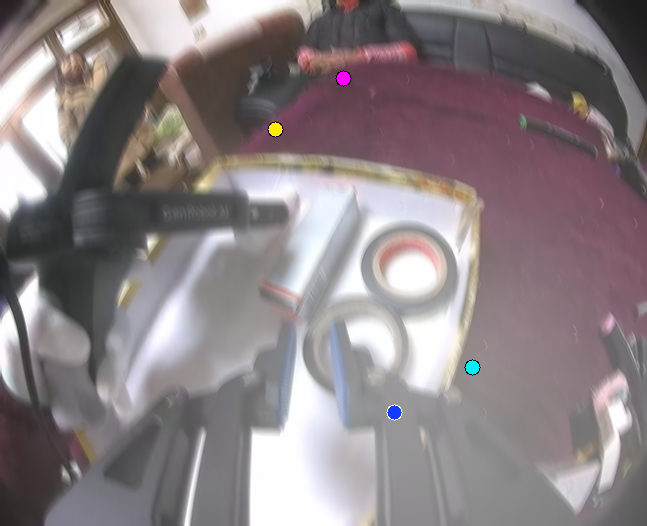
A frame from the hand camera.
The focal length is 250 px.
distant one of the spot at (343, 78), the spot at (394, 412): spot at (343, 78)
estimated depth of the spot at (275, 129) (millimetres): 299
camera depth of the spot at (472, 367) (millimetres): 116
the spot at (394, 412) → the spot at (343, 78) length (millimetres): 467
